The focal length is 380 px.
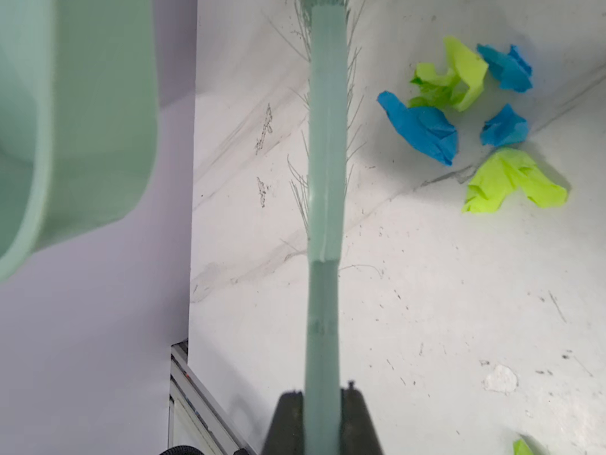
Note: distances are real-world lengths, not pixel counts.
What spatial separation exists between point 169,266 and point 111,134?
20.42 inches

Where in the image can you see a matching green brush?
[325, 157]

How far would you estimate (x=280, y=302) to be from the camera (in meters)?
0.350

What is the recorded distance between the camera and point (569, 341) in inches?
6.56

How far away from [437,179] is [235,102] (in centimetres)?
25.9

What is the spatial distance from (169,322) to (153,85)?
555 mm

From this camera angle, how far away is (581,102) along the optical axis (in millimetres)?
154

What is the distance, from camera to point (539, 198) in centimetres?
16.5

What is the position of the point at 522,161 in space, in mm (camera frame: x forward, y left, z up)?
(167, -99, 28)

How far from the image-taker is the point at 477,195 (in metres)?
0.183

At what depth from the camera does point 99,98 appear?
0.069 m

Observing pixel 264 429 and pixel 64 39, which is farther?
pixel 264 429

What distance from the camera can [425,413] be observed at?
0.231 meters

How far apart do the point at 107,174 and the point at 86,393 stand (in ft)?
1.879

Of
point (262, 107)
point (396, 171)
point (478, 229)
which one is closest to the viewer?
point (478, 229)

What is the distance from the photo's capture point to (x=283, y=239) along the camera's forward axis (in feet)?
1.123

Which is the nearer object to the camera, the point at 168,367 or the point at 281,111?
the point at 281,111

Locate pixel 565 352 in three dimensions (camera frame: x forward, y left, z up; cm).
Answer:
(16.9, -11.5, -5.0)
